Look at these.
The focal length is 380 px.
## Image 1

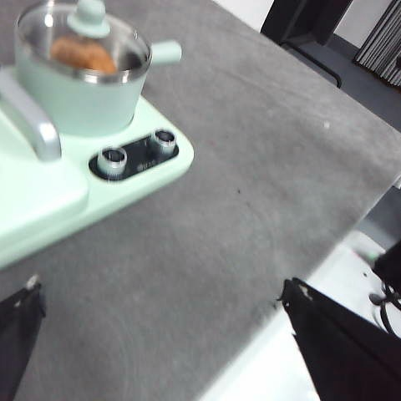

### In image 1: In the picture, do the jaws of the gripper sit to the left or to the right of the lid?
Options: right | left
right

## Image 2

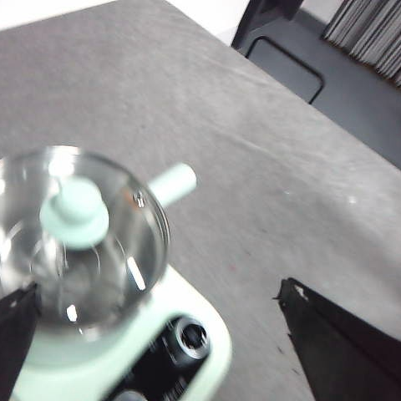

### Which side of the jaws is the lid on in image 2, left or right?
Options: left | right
left

